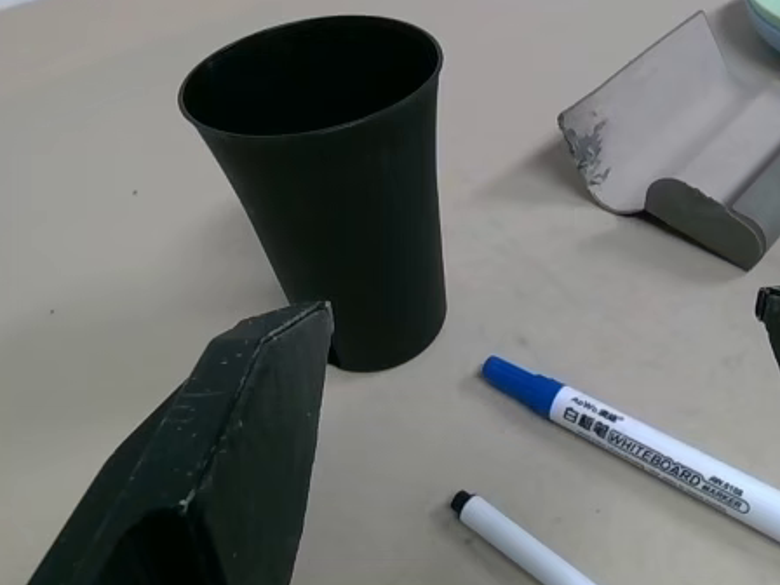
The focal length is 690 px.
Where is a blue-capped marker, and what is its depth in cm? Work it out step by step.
Pixel: (773, 512)
Edge pixels: (652, 475), (671, 438)
Size in the image = sqrt((671 - 652)**2 + (475 - 438)**2) = 42 px
Physical size ~ 1.3 cm
Distance = focal length * physical size / size in the image = 690 * 1.3 / 42 = 21.4 cm
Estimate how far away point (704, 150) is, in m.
0.349
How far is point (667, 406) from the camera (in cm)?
24.5
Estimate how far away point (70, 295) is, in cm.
30.0
